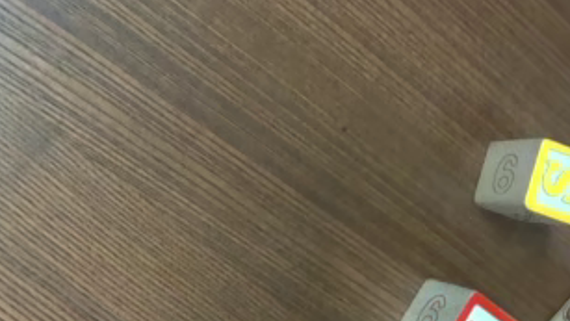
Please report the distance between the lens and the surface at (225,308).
241 millimeters
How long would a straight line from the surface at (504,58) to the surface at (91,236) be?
200 millimeters
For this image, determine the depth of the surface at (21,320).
211 millimeters
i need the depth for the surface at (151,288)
230 millimeters
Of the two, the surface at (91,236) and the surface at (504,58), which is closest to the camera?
The surface at (91,236)
